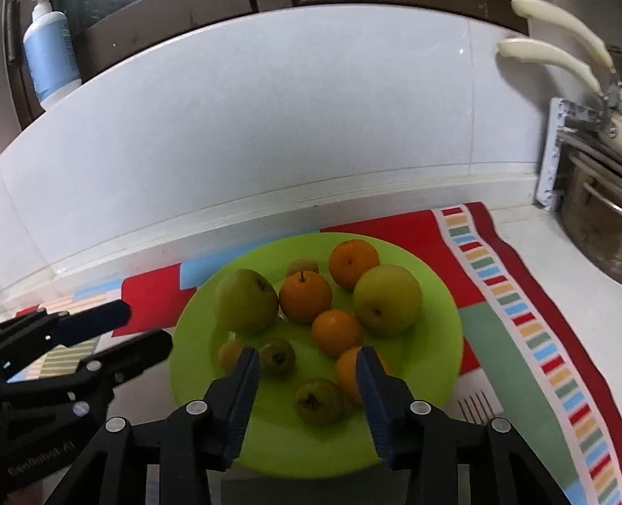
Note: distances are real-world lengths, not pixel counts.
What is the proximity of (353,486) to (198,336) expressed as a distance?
16.0 cm

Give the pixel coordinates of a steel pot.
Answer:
[612, 233]

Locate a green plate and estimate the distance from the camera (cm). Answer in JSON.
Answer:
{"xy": [437, 343], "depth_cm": 17.1}

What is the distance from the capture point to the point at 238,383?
0.087 m

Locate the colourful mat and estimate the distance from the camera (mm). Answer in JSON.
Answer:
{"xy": [534, 329], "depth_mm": 175}

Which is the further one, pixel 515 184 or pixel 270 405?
pixel 515 184

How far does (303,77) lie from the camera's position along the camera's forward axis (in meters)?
0.228

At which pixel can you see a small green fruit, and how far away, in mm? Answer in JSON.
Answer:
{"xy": [277, 358], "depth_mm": 177}

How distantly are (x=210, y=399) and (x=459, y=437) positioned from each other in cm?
7.8

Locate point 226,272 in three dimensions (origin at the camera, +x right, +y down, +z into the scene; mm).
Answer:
(-81, 18, 263)

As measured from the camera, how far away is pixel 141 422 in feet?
0.531

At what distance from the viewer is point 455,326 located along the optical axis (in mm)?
174

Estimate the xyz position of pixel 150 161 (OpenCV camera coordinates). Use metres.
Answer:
(-0.163, -0.097, 0.248)

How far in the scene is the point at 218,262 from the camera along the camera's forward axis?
29.2cm

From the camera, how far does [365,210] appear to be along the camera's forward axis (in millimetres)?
302

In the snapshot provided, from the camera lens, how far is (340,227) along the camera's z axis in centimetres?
30.1

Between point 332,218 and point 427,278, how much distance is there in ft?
0.410

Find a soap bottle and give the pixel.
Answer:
(51, 53)

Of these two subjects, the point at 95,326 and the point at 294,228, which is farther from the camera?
the point at 294,228

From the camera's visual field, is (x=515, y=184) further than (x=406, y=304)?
Yes

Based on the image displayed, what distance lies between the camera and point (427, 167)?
0.298 meters

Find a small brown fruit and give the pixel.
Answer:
[230,354]

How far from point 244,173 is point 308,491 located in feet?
0.908
